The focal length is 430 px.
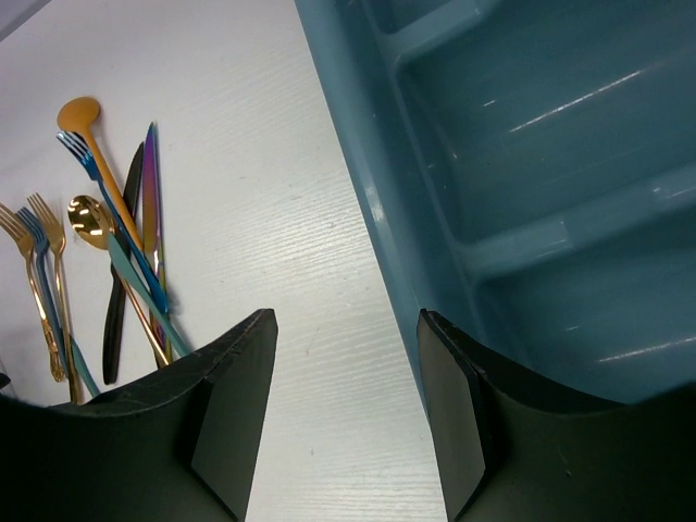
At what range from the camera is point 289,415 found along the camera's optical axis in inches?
11.91

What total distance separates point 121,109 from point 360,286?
28.8cm

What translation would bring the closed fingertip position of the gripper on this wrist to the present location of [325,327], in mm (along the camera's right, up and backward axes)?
(-13, -26, -144)

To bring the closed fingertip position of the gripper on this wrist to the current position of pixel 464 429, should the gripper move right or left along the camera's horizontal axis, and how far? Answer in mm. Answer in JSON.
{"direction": "right", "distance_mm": 24}

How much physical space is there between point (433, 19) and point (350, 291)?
0.542 ft

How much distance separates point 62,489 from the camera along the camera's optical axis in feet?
0.15

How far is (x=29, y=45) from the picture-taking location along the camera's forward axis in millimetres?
460

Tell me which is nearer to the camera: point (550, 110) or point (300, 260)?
point (550, 110)

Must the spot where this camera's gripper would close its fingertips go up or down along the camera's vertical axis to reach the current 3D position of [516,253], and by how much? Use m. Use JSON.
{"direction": "up", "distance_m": 0.023}

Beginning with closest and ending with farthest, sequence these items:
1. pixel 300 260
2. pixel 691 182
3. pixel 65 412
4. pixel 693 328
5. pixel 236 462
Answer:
pixel 65 412
pixel 236 462
pixel 691 182
pixel 693 328
pixel 300 260

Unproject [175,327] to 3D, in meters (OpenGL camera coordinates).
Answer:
(-0.139, -0.056, -0.351)

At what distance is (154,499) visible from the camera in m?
0.06

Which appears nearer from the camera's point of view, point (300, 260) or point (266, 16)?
point (300, 260)

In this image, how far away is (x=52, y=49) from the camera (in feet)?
1.45

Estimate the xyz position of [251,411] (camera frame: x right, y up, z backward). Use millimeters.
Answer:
(-25, -41, -115)

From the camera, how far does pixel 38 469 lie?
42 millimetres

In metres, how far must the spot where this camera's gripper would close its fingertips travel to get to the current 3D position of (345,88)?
0.11

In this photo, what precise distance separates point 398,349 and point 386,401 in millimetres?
35

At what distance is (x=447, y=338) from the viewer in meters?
0.11

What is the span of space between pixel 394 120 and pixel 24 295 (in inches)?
17.48

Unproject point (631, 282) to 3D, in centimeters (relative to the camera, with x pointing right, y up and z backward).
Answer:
(14.3, -1.1, -21.1)

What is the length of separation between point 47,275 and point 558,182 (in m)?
0.47

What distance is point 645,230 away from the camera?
0.17m

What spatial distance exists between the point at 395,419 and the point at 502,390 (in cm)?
21.0

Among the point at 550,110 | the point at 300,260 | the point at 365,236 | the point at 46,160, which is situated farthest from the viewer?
the point at 46,160

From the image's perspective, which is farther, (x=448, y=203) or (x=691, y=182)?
(x=448, y=203)

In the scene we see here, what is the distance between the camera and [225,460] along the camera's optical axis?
9.2 centimetres
